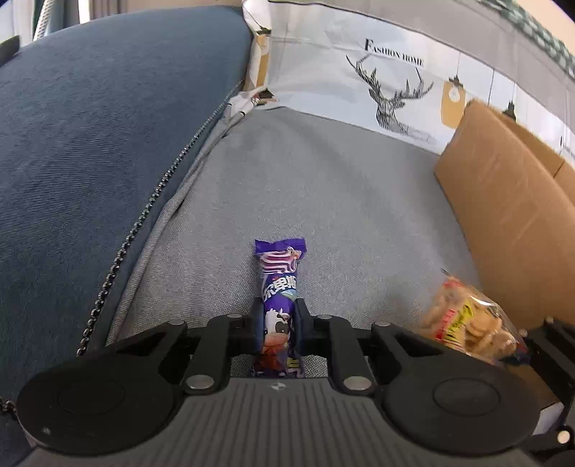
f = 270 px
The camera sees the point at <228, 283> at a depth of 18 centimetres.
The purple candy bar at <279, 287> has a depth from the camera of 15 centimetres.
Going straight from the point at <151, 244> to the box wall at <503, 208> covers 32 centimetres.
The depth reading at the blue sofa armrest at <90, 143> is 10 centimetres.
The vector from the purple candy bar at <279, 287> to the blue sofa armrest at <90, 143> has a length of 13 centimetres.
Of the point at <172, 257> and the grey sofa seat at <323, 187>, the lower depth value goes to the point at <172, 257>.
